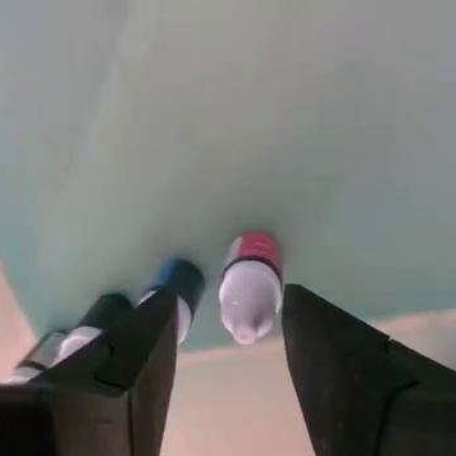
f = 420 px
how much the gripper must go left-right, up-down and front-back for touching the red-bodied dropper bottle at (251, 285)?
The red-bodied dropper bottle at (251, 285) is 0.6 cm right, 0.3 cm up and 0.8 cm forward.
How far ahead, along the approach direction, is the blue-bodied bottle at (186, 278) from the gripper fingers?
Around 3.6 cm to go.
To get my fingers lined up with the blue-bodied bottle at (186, 278), which way and how far do I move sideways?
1.3 cm left, more or less.
